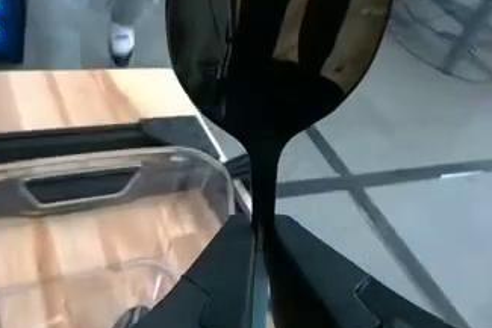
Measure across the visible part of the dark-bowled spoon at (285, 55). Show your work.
Real span: about 4.0 cm
Endpoints: (170, 55), (376, 55)
Span in the image = 376 - 170 = 206 px
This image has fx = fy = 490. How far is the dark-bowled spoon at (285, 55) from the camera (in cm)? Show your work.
Depth = focal length * real span / span in the image = 490 * 4.0 / 206 = 9.5 cm
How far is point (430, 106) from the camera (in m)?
2.579
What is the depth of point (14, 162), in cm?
40.2
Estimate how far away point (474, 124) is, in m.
2.548
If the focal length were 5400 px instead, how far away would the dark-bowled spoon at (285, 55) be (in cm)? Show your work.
Depth = focal length * real span / span in the image = 5400 * 4.0 / 206 = 104.9 cm
